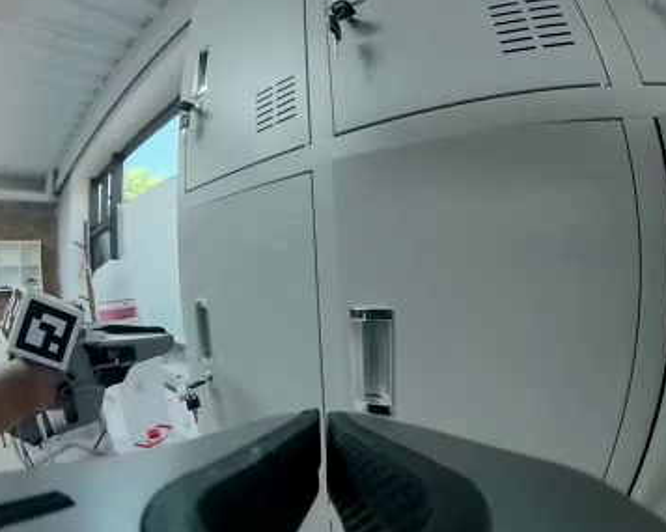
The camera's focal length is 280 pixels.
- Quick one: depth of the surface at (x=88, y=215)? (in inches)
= 110.4
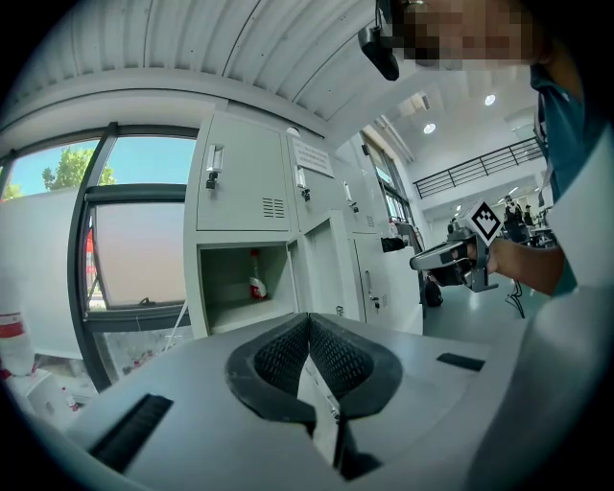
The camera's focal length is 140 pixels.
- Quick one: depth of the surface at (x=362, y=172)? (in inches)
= 35.3
